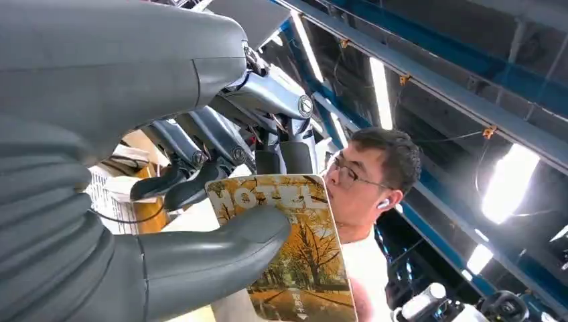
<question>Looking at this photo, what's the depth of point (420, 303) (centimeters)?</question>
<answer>175.8 cm</answer>
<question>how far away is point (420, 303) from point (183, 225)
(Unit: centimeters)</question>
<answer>177.2 cm</answer>
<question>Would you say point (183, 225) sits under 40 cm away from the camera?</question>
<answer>No</answer>
